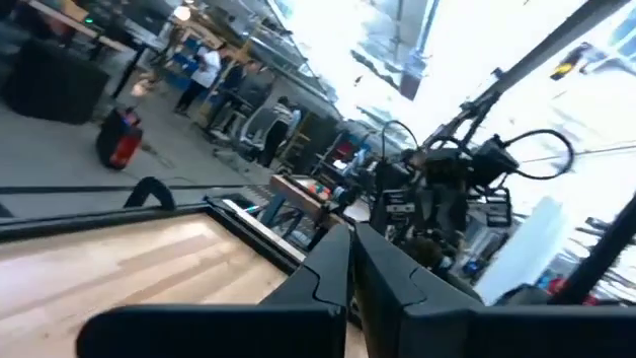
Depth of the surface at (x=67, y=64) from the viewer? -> About 287.0 centimeters.
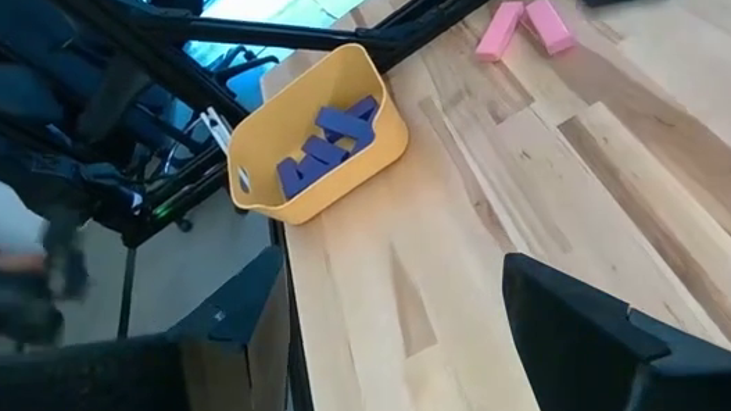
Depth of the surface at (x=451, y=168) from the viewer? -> About 45.7 centimeters.
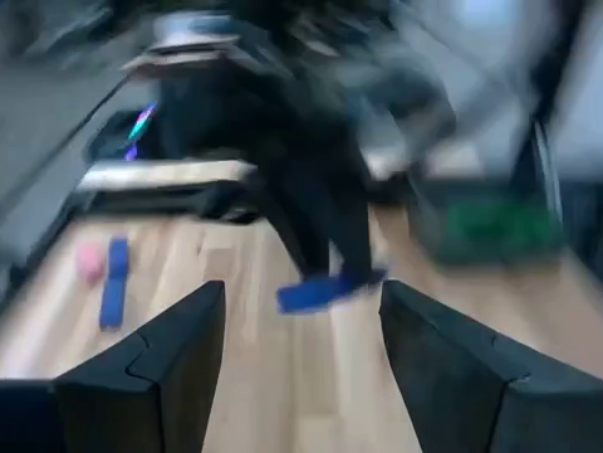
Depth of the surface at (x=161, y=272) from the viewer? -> About 55.3 centimeters.
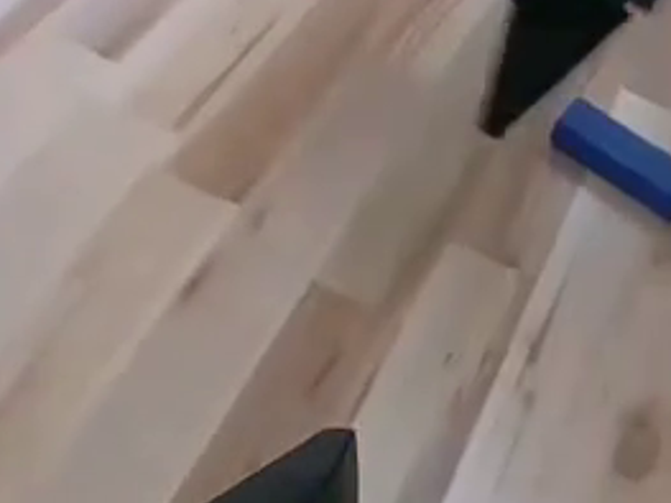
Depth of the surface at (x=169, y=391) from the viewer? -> About 32.3 centimeters.
